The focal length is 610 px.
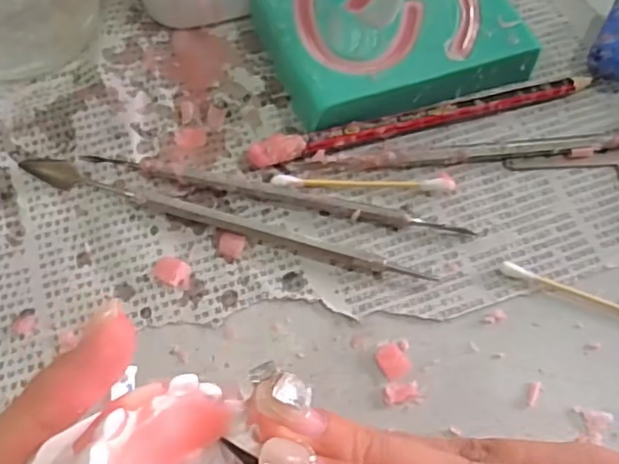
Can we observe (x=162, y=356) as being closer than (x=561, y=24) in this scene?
Yes

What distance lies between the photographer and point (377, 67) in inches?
9.98

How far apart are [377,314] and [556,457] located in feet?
0.292

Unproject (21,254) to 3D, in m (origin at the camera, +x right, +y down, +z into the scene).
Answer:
(-0.109, 0.008, 0.228)

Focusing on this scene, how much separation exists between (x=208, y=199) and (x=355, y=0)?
11.2 centimetres

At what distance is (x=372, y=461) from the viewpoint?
5.22 inches

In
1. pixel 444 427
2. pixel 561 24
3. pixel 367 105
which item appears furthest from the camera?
pixel 561 24

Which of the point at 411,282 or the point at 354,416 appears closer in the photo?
the point at 354,416

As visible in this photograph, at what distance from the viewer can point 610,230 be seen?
0.808 ft

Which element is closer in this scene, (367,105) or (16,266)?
(16,266)

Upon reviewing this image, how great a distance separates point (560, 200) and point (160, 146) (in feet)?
0.545

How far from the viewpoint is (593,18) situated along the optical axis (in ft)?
0.987

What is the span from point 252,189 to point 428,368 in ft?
0.311

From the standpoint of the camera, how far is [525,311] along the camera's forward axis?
0.227m

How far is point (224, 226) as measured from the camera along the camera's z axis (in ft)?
0.773

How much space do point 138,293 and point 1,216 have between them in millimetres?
64

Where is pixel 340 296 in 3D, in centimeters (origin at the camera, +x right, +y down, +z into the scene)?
(1.1, 2.4, 22.7)

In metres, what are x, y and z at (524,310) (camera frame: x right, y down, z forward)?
(0.080, 0.029, 0.227)

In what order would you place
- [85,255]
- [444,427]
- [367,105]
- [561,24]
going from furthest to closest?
1. [561,24]
2. [367,105]
3. [85,255]
4. [444,427]

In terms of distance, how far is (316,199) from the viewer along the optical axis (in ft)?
0.781

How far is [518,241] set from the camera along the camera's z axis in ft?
0.794

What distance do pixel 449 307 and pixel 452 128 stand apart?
0.279 feet

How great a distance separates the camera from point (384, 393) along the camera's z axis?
0.688 ft
